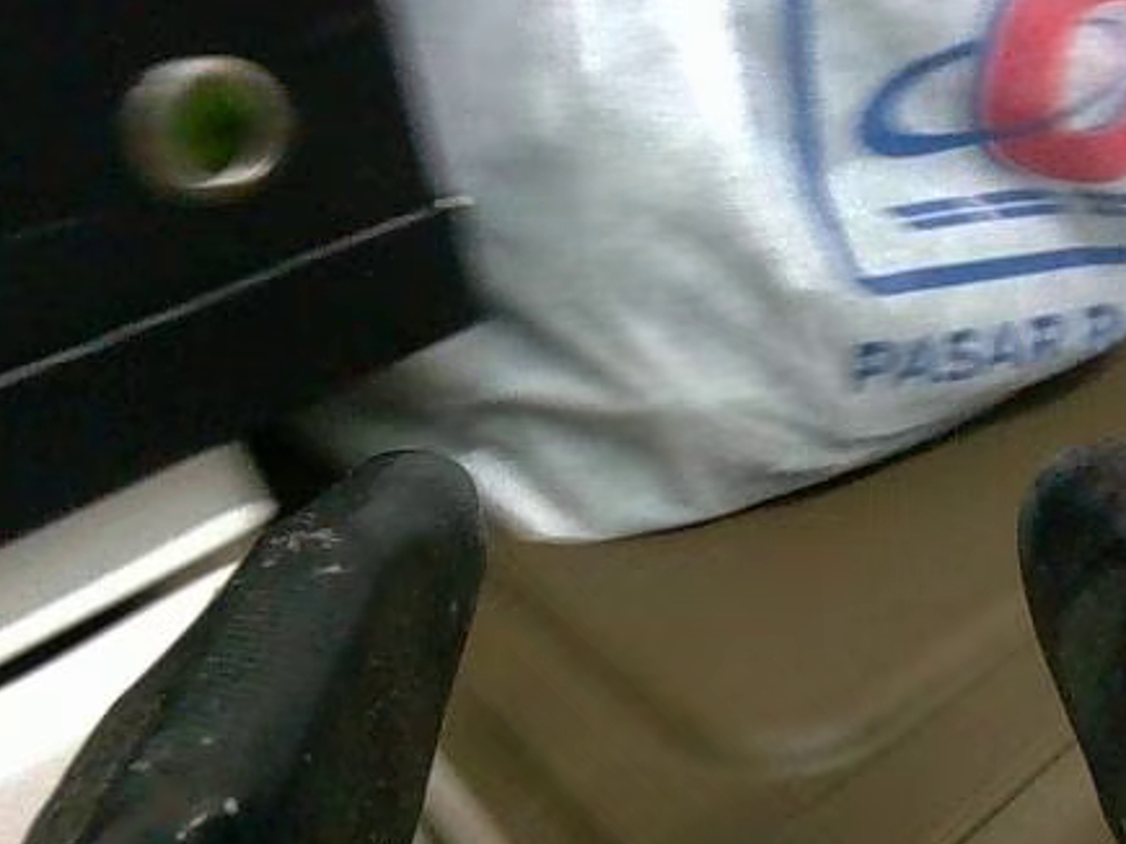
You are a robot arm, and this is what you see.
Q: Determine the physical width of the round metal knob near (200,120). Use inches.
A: roughly 1.2 in
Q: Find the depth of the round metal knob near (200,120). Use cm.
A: roughly 19.8 cm
